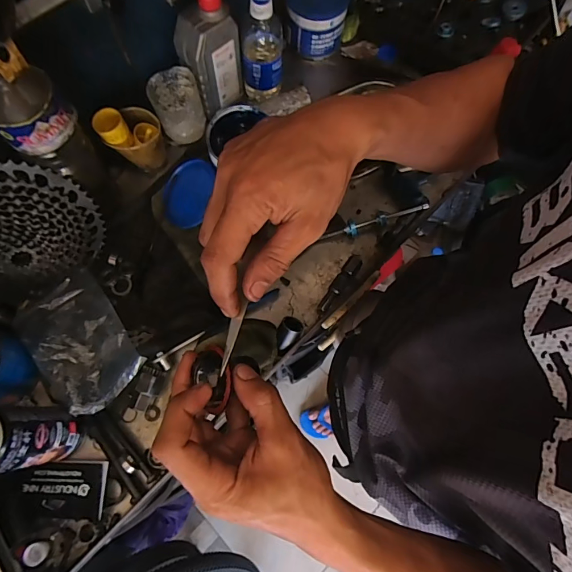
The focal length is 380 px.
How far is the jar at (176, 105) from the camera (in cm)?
59.0
